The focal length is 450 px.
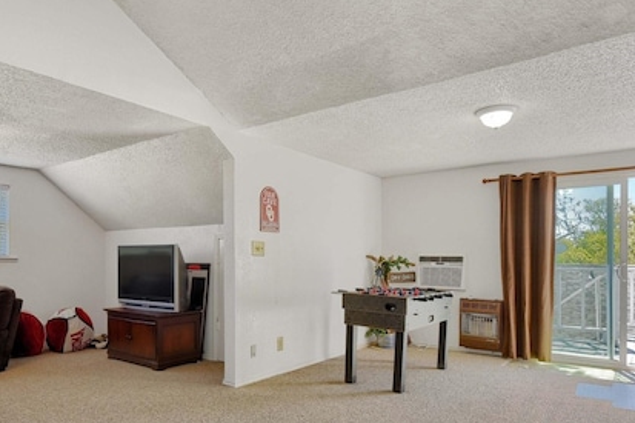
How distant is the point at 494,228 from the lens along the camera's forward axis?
5.28 m

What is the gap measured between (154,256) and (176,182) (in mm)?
852

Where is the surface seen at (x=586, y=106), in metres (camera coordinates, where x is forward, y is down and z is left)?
(3.52, -0.72, -1.89)

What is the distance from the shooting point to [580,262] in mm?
4977

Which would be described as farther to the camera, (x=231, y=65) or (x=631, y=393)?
(x=631, y=393)

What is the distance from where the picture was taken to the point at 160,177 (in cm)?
442

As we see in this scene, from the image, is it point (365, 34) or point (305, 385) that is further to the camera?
point (305, 385)

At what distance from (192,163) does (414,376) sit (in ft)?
9.22

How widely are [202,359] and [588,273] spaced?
4164 millimetres

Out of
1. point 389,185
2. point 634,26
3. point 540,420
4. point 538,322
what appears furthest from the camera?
point 389,185

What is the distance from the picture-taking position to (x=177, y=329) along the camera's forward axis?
14.2 feet

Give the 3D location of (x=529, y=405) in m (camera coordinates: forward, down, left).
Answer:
(3.36, 1.44, -1.55)

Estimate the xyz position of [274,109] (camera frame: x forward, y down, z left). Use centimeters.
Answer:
(347, -76, 34)

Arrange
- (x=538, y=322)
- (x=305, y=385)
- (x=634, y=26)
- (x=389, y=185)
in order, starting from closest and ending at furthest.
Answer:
(x=634, y=26) → (x=305, y=385) → (x=538, y=322) → (x=389, y=185)

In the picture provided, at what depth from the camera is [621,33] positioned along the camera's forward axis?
2558mm

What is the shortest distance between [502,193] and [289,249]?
8.09ft

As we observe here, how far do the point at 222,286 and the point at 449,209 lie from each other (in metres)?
2.86

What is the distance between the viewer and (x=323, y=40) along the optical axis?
2.83 m

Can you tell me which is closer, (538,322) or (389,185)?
(538,322)

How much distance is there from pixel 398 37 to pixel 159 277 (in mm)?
3268

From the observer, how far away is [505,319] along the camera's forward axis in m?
5.01

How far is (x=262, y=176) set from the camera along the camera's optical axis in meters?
4.06

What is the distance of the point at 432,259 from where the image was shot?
18.5 ft
